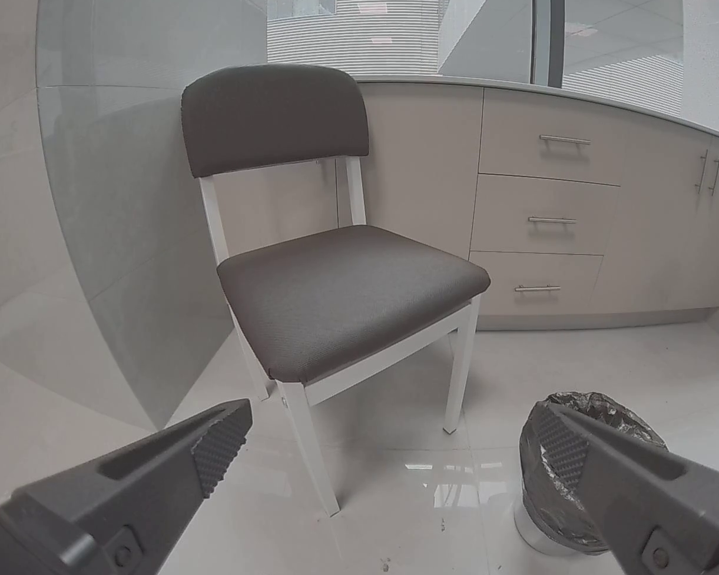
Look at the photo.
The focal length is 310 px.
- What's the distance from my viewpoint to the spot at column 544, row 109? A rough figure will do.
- 60 centimetres.
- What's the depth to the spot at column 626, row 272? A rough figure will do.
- 78 centimetres.
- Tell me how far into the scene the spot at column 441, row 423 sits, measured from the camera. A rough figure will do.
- 72 centimetres.
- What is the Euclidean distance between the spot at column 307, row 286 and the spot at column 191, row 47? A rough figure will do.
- 78 centimetres.
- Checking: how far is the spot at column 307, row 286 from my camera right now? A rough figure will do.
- 45 centimetres.
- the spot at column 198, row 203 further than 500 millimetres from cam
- Yes.
